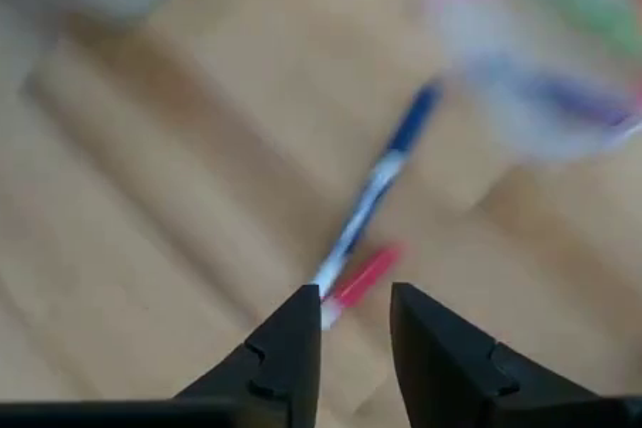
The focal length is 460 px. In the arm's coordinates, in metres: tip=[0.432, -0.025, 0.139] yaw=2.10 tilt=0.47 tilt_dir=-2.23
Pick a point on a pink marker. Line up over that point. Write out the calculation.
Pink marker: at (360, 279)
Spot straight below the gripper: (383, 277)
Error right in the image ≈ -0.011 m
Error up in the image ≈ -0.001 m
Image right, in the arm's axes = (cos(yaw), sin(yaw)) = (cos(2.10), sin(2.10)) = (-0.505, 0.863)
Image up, in the arm's axes = (-sin(yaw), cos(yaw)) = (-0.863, -0.505)
Move = error right · image right + error up · image up = -0.011 · (-0.505, 0.863) + (-0.001) · (-0.863, -0.505) = (0.006, -0.009) m
Goal = tip + move = (0.432, -0.025) + (0.006, -0.009) = (0.438, -0.034) m
Length of the move = √(0.006² + (-0.009)²) = 0.011 m
Already lined up (within 0.02 m)? 0.011 < 0.02, so yes
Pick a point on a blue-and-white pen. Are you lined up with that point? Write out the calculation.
Blue-and-white pen: at (374, 194)
Spot straight below the gripper: (383, 277)
Error right in the image ≈ -0.003 m
Error up in the image ≈ 0.044 m
Image right, in the arm's axes = (cos(yaw), sin(yaw)) = (cos(2.10), sin(2.10)) = (-0.505, 0.863)
Image up, in the arm's axes = (-sin(yaw), cos(yaw)) = (-0.863, -0.505)
Move = error right · image right + error up · image up = -0.003 · (-0.505, 0.863) + 0.044 · (-0.863, -0.505) = (-0.036, -0.025) m
Goal = tip + move = (0.432, -0.025) + (-0.036, -0.025) = (0.396, -0.050) m
Length of the move = √((-0.036)² + (-0.025)²) = 0.044 m
Lined up (within 0.02 m)? 0.044 ≥ 0.02, so no
